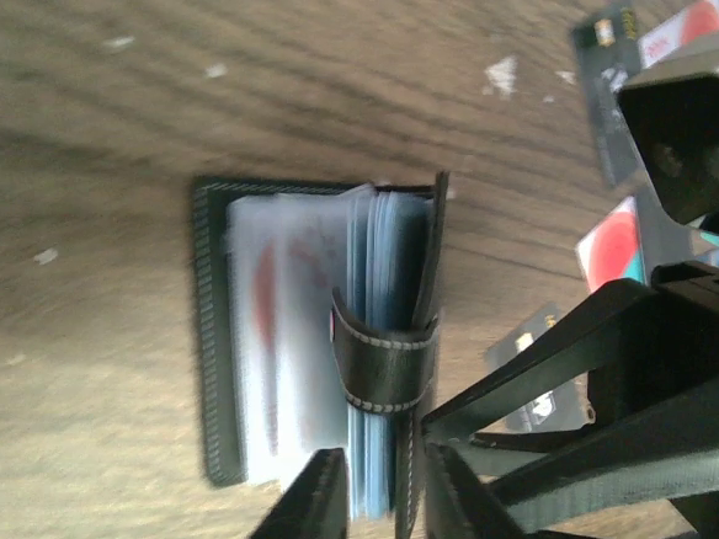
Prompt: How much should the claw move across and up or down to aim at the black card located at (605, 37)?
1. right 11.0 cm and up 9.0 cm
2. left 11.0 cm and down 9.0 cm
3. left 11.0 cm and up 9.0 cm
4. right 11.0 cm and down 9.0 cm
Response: 1

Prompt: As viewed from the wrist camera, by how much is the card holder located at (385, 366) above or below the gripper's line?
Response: Up 0.7 cm

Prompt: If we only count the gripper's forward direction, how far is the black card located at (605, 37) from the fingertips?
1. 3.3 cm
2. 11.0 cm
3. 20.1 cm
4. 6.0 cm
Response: 3

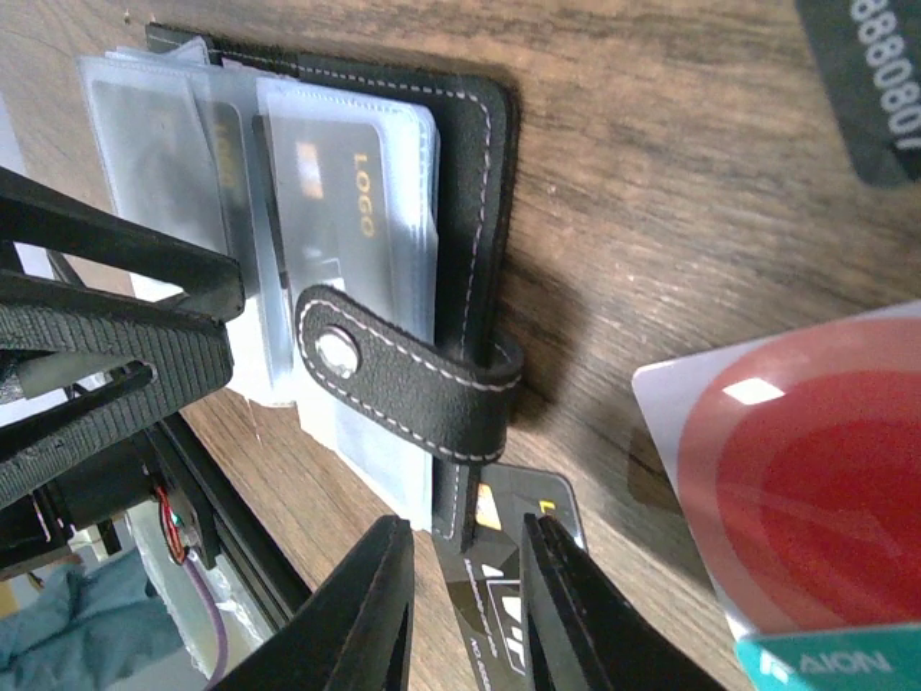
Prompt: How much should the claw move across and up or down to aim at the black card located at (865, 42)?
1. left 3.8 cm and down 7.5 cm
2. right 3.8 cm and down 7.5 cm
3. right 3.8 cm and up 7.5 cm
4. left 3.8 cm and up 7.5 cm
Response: 3

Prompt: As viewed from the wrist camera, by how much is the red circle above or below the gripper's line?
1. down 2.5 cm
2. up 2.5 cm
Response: 2

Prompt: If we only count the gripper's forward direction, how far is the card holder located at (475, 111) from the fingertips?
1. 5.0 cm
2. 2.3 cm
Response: 2

